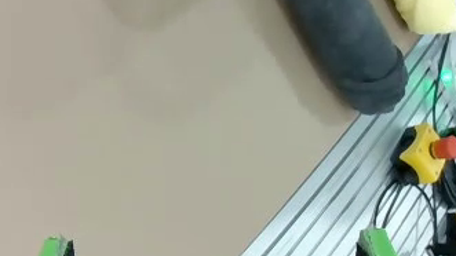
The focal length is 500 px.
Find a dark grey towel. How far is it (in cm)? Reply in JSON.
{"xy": [345, 35], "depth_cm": 49.5}
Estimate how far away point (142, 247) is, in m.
0.409
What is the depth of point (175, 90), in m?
0.447
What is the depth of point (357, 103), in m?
0.534
